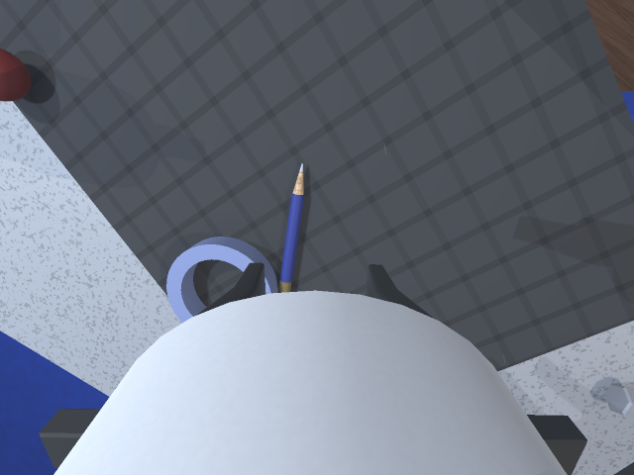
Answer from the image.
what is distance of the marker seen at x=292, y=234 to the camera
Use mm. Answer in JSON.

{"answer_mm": 292}

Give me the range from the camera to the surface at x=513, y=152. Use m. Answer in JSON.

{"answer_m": 0.259}

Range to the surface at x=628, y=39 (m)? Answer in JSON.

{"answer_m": 0.582}

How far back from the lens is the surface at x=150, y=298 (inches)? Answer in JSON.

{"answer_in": 13.7}

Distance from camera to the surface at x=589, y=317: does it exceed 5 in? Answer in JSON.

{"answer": true}

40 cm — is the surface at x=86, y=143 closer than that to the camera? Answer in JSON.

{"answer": true}

